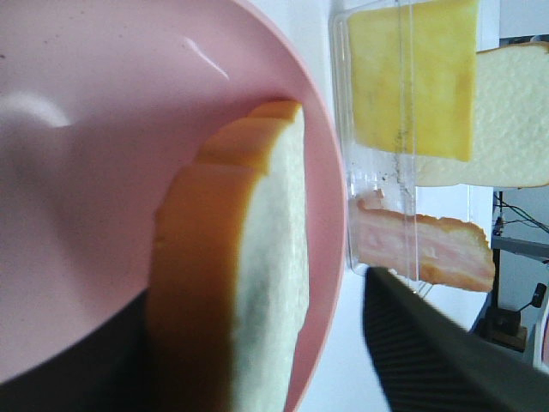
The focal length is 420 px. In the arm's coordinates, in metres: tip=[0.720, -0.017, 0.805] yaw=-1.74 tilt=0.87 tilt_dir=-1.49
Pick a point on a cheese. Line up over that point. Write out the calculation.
Cheese: pixel (431, 107)
Where the gripper would land: (138, 248)
Error right in the picture ≈ 0.142 m
Error up in the picture ≈ 0.057 m
Picture right, in the arm's axes = (cos(yaw), sin(yaw)) = (cos(-1.74), sin(-1.74)) = (-0.168, -0.986)
Picture up, in the arm's axes = (-sin(yaw), cos(yaw)) = (0.986, -0.168)
Move = error right · picture right + error up · picture up = 0.142 · (-0.168, -0.986) + 0.057 · (0.986, -0.168) = (0.032, -0.150) m
Goal = tip + move = (0.720, -0.017) + (0.032, -0.150) = (0.752, -0.167) m
Distance to move = √(0.032² + (-0.150)²) = 0.153 m
Lined up to begin with (within 0.02 m)? 0.153 ≥ 0.02, so no
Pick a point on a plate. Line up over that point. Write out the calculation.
Plate: pixel (115, 87)
Where the gripper would land: (138, 248)
Error right in the picture ≈ -0.007 m
Error up in the picture ≈ 0.060 m
Picture right, in the arm's axes = (cos(yaw), sin(yaw)) = (cos(-1.74), sin(-1.74)) = (-0.168, -0.986)
Picture up, in the arm's axes = (-sin(yaw), cos(yaw)) = (0.986, -0.168)
Move = error right · picture right + error up · picture up = -0.007 · (-0.168, -0.986) + 0.060 · (0.986, -0.168) = (0.060, -0.003) m
Goal = tip + move = (0.720, -0.017) + (0.060, -0.003) = (0.780, -0.020) m
Distance to move = √(0.060² + (-0.003)²) = 0.060 m
Lined up to begin with (within 0.02 m)? 0.060 ≥ 0.02, so no
